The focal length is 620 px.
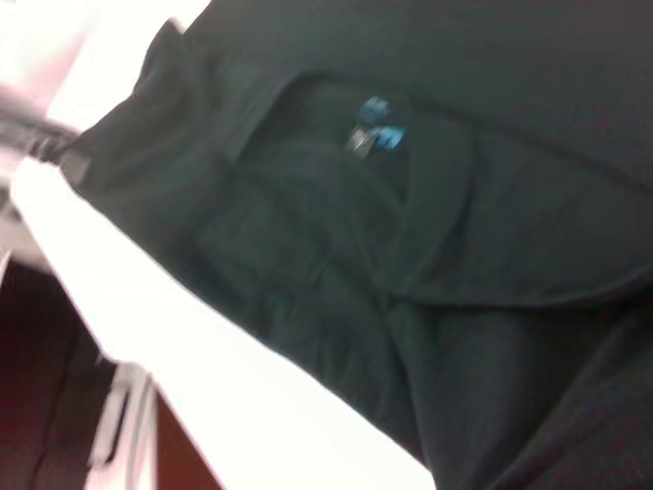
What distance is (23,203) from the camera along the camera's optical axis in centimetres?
70.2

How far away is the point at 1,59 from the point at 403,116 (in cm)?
66.1

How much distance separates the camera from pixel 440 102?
1.126 feet

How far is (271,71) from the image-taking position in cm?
45.3

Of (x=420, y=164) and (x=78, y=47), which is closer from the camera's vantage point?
(x=420, y=164)

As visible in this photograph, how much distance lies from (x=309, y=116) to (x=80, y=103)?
0.413 meters

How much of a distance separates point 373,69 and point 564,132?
14.2 cm

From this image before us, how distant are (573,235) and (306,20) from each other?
0.272 metres

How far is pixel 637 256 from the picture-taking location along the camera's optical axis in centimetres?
24.9

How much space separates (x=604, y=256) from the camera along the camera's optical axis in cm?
25.7

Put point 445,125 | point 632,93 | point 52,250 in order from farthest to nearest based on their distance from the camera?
point 52,250
point 445,125
point 632,93

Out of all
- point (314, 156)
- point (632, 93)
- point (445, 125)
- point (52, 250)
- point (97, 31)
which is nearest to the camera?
point (632, 93)

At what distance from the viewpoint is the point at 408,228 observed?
12.71 inches

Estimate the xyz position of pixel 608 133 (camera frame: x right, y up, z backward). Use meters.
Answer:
(0.120, 0.049, -0.271)

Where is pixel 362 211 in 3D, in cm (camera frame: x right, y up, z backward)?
(1.7, 2.0, -35.2)

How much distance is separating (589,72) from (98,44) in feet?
2.041

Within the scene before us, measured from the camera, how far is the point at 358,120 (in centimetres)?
38.1

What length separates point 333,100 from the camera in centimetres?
40.2

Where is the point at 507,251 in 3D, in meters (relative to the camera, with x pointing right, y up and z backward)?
(0.081, -0.002, -0.286)

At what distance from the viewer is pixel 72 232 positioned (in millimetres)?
591

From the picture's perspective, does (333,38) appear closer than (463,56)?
No

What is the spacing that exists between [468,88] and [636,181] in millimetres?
108

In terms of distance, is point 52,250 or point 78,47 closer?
point 52,250
